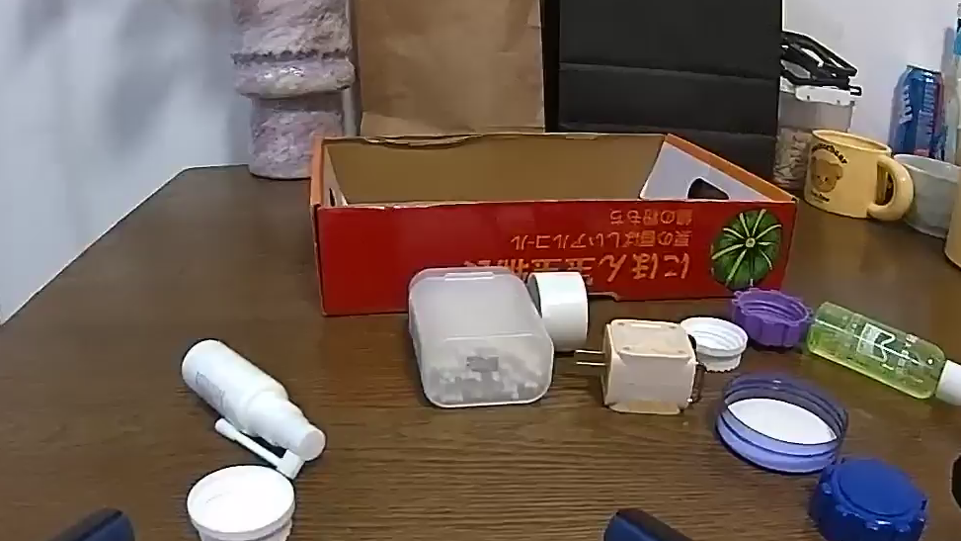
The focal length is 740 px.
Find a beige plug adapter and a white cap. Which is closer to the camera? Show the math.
Beige plug adapter: pixel (648, 367), depth ≈ 33.8 cm
White cap: pixel (240, 510), depth ≈ 27.0 cm
Comparison: 27.0 < 33.8
Closer to the camera: white cap
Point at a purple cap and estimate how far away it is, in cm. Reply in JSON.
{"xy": [766, 317], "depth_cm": 39.8}
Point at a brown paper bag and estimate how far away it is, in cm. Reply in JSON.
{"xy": [445, 31], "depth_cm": 75.7}
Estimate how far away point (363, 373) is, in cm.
39.9
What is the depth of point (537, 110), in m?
0.777
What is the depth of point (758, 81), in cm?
69.4
